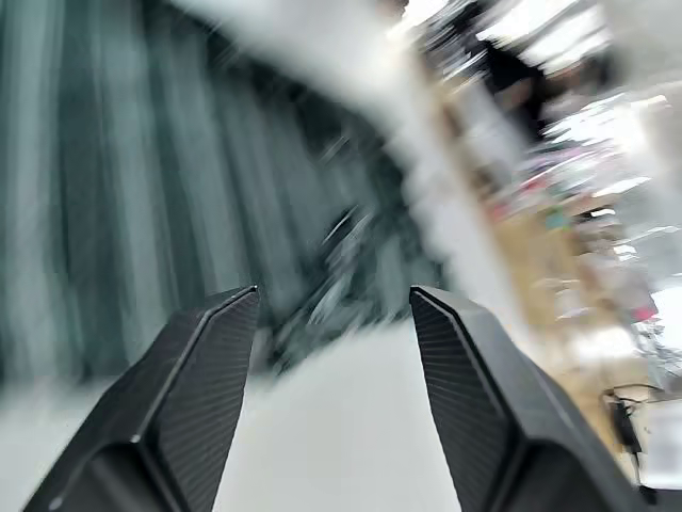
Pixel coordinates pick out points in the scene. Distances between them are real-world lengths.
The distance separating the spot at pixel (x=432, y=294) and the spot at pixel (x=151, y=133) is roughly 17.0 centimetres.
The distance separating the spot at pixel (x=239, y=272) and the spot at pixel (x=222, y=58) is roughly 17.2 centimetres.
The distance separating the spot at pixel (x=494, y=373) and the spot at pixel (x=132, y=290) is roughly 13.6 centimetres.
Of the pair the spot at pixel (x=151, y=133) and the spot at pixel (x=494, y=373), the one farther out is the spot at pixel (x=151, y=133).
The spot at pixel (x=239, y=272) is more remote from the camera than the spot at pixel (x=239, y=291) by 8.5 centimetres.
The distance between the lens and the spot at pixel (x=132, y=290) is 13.3 centimetres.
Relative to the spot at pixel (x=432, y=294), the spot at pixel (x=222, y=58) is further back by 15.3 centimetres.
